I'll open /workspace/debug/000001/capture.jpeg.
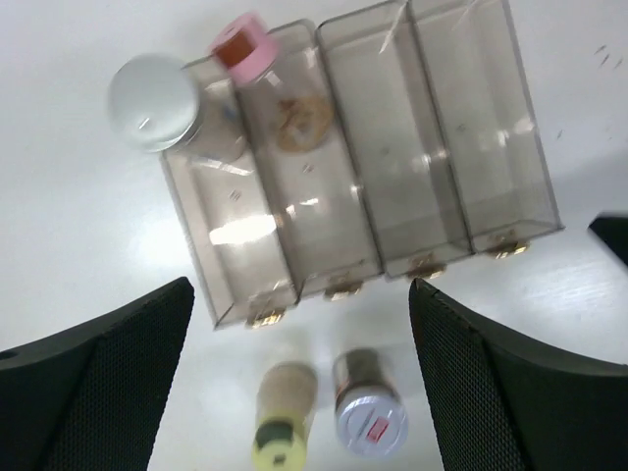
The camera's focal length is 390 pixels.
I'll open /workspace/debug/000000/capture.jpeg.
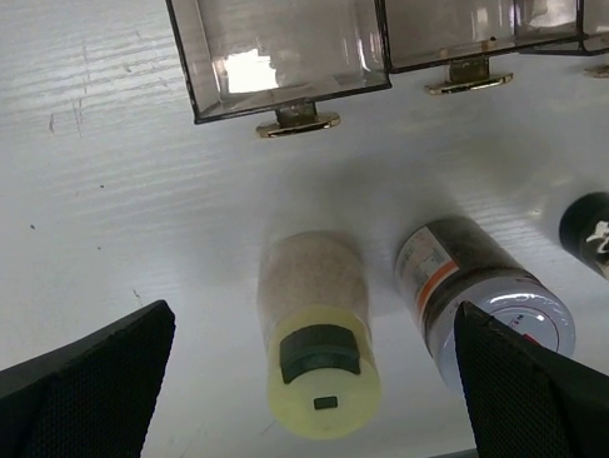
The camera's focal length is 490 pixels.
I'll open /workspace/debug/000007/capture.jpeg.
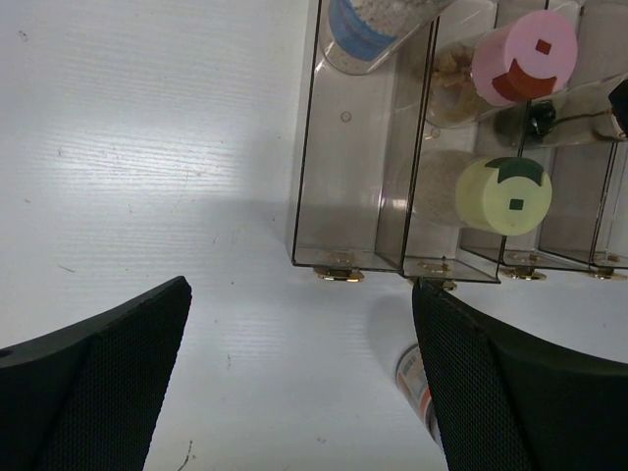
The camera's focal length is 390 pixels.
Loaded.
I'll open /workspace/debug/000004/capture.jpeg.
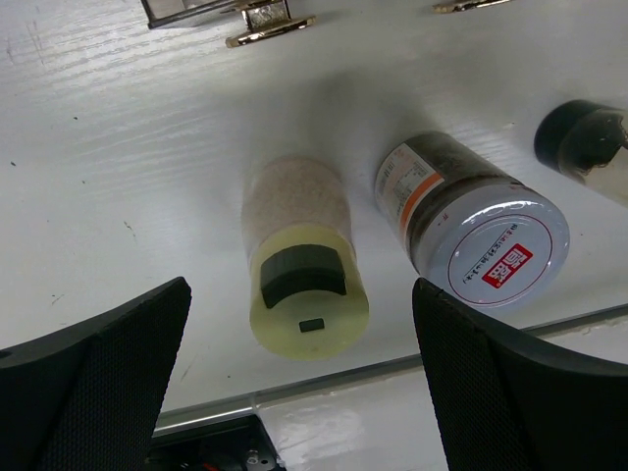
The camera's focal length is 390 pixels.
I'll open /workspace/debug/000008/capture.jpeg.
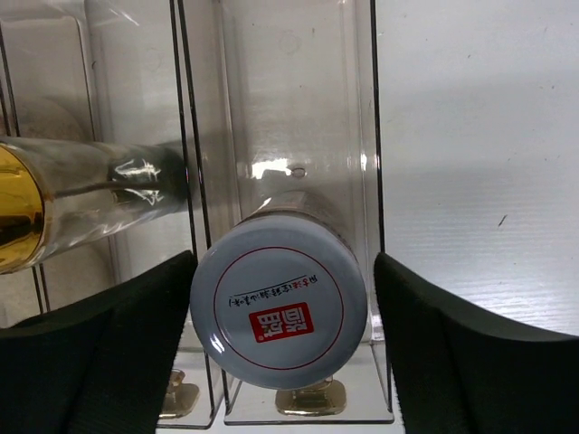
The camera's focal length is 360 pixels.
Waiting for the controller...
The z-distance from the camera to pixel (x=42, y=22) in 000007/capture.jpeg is 26.9 cm.
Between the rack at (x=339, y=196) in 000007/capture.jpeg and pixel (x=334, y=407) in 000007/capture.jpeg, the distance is 19.5 cm.
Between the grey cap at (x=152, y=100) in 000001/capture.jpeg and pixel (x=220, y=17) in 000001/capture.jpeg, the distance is 19.0 cm.
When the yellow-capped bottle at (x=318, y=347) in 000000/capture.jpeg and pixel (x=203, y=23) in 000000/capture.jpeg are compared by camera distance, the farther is pixel (x=203, y=23) in 000000/capture.jpeg.
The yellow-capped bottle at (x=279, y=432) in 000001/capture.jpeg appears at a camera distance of 31.9 cm.
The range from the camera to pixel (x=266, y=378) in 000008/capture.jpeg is 11.2 cm.
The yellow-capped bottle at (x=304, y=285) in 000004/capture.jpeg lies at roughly 14.1 cm from the camera.
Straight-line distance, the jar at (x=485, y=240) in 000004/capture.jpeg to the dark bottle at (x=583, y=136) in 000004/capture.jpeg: 10.8 cm.
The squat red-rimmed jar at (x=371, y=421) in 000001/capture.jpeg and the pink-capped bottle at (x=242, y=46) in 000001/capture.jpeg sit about 31.5 cm from each other.
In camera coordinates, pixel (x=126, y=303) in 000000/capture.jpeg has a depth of 29.5 cm.
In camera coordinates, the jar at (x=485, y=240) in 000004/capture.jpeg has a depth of 15.3 cm.
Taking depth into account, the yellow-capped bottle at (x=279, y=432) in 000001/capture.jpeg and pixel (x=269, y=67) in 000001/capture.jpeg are 29.4 cm apart.
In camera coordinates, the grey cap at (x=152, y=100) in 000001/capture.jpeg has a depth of 23.9 cm.
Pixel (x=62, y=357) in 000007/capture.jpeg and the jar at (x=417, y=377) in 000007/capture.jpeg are 29.7 cm apart.
